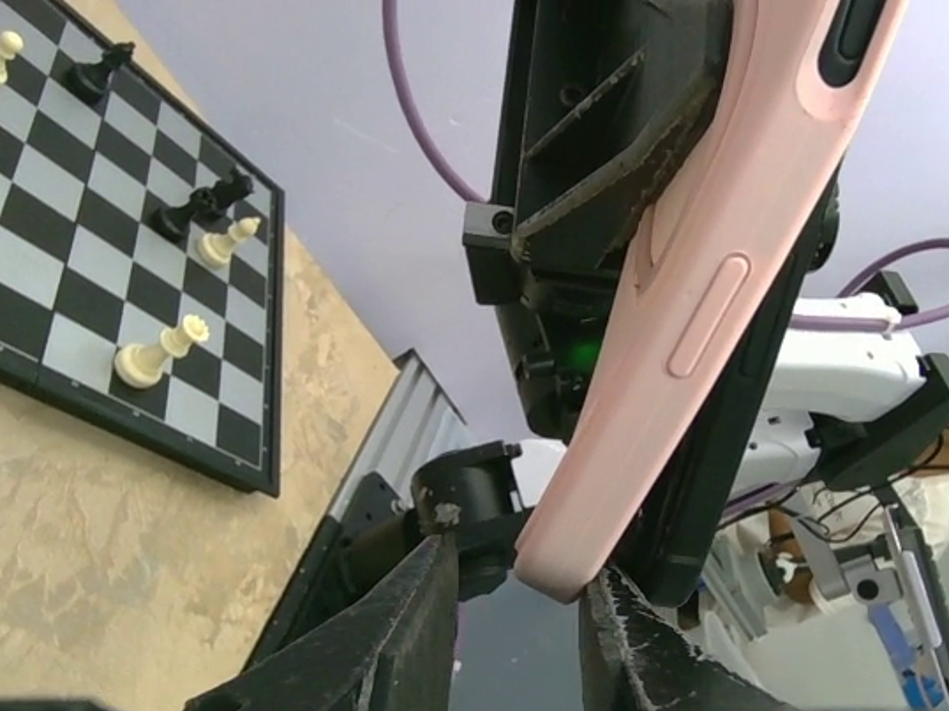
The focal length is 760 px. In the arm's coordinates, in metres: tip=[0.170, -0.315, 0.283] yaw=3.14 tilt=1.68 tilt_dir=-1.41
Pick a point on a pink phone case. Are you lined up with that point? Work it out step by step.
Pink phone case: pixel (722, 224)
Going straight down, the gripper lands: left of the image
Gap right in the image ≈ -0.043 m (as if seen from straight overhead; perspective puts the point's pixel right of the landing spot)
Gap up in the image ≈ -0.009 m
Image right, in the arm's axes = (cos(yaw), sin(yaw)) = (cos(3.14), sin(3.14)) = (-1.000, 0.002)
Image up, in the arm's axes = (-sin(yaw), cos(yaw)) = (-0.002, -1.000)
Move = gap right * image right + gap up * image up = -0.043 * (-1.000, 0.002) + (-0.009) * (-0.002, -1.000) = (0.043, 0.009) m
Target = tip + move = (0.170, -0.315) + (0.043, 0.009) = (0.213, -0.306) m
Length of the move = sqrt(0.043^2 + 0.009^2) = 0.044 m
Lined up (within 0.02 m)? 0.044 >= 0.02, so no
